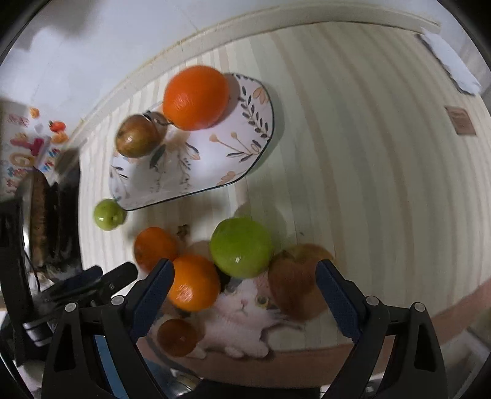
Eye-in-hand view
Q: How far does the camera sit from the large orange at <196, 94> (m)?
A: 0.164 metres
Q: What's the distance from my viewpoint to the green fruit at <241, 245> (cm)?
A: 15.9 centimetres
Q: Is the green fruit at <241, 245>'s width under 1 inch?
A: No
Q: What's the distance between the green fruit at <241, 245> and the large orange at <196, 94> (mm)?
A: 154 millimetres
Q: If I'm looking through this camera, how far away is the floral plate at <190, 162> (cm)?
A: 23.2 centimetres
